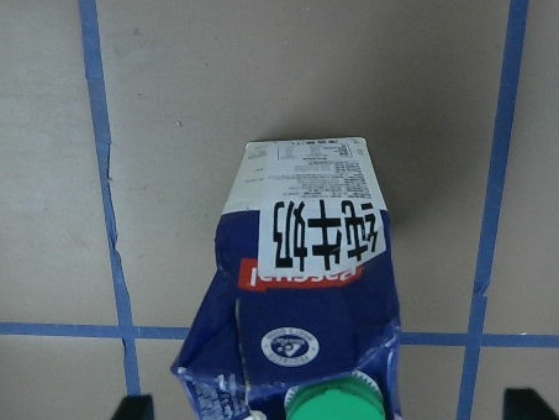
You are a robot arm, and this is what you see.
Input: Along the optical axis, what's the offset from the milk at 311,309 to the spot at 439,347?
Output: ~8 in
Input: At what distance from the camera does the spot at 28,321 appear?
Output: ~16 in
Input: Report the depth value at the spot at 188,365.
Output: ~7 in
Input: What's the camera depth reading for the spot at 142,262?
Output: ~15 in
